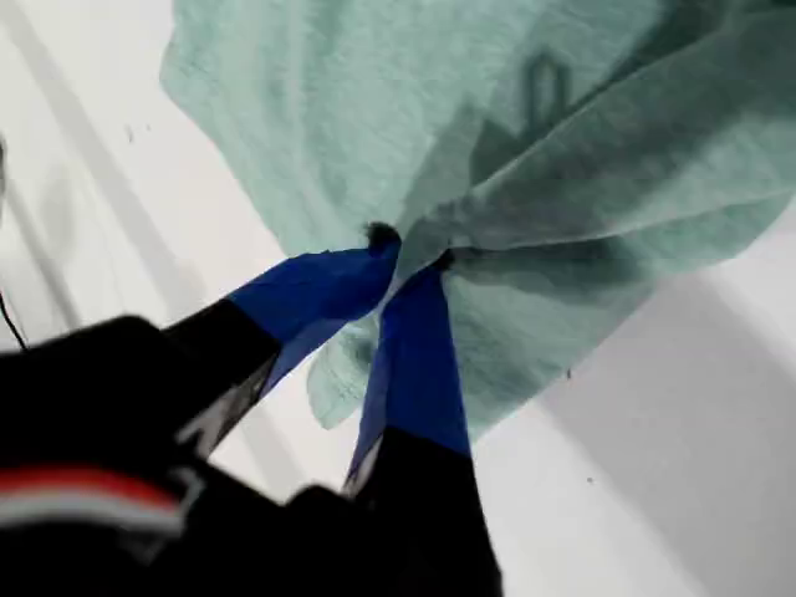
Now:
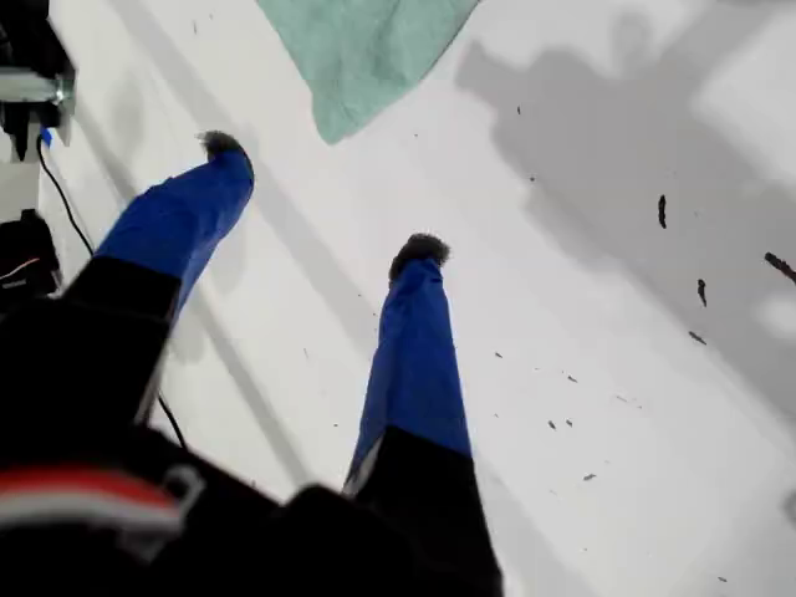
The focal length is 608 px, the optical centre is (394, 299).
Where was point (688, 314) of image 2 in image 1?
out of view
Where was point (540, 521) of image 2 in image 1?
out of view
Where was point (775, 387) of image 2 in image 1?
out of view
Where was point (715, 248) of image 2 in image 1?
out of view
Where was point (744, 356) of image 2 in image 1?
out of view
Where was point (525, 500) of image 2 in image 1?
out of view
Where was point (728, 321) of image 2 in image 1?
out of view
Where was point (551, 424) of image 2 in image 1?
out of view
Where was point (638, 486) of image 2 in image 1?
out of view
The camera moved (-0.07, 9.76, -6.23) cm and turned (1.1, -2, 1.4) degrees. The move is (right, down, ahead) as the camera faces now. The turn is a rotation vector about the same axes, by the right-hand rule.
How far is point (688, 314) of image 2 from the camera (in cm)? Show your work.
Same point in image 1: out of view, so can't triangulate
Depth by eye ≈ 19.8 cm
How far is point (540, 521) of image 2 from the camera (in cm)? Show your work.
Same point in image 1: out of view, so can't triangulate
Depth by eye ≈ 27.6 cm
